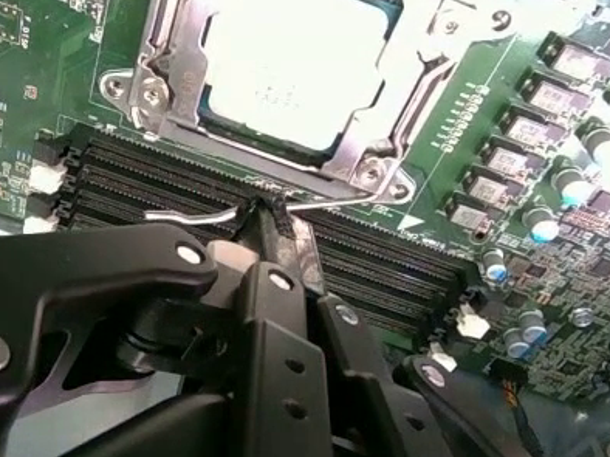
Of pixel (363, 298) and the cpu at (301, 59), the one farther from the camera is pixel (363, 298).
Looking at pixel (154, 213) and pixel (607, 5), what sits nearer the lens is pixel (607, 5).
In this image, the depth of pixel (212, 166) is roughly 20 centimetres.
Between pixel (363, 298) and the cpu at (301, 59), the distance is 9 centimetres.
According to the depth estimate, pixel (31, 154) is 18 centimetres from the camera.
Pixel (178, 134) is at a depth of 19 centimetres.
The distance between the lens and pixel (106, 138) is 19 centimetres.
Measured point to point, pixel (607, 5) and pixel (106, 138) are 14 centimetres apart.
